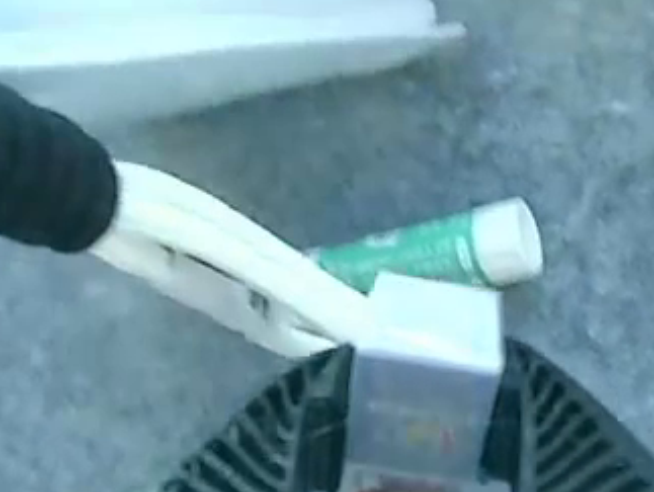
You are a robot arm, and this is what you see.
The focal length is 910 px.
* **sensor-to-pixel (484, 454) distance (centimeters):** 12.0
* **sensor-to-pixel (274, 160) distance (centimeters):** 30.1
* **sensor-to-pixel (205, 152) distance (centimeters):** 31.7
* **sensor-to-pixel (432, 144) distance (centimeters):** 27.2
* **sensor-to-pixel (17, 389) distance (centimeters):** 32.7
